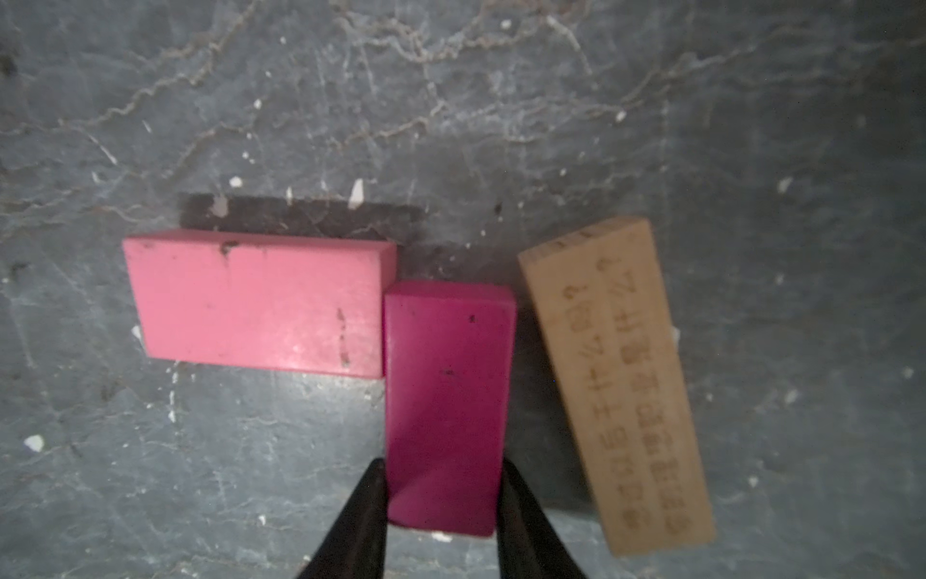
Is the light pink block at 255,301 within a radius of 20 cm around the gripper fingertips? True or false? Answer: True
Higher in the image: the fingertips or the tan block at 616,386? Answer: The tan block at 616,386
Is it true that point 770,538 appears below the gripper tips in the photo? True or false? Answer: True
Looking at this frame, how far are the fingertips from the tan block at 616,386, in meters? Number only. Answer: 0.054
